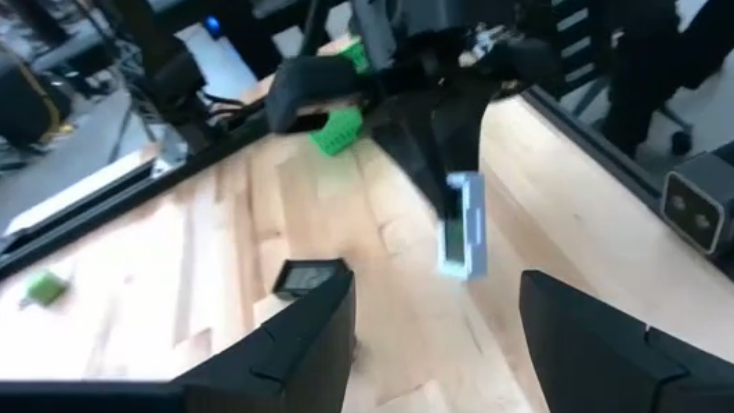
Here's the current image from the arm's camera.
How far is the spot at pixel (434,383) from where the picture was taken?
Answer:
It's roughly 28.7cm from the lens.
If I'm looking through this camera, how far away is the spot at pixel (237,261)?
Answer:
46.2cm, roughly.
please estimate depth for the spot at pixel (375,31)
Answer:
Roughly 26.4cm.
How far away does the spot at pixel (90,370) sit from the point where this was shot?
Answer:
Somewhere near 44.6cm.
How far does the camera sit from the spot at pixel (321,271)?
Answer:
Estimated at 38.3cm.
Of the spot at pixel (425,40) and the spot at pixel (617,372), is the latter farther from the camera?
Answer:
Nope.
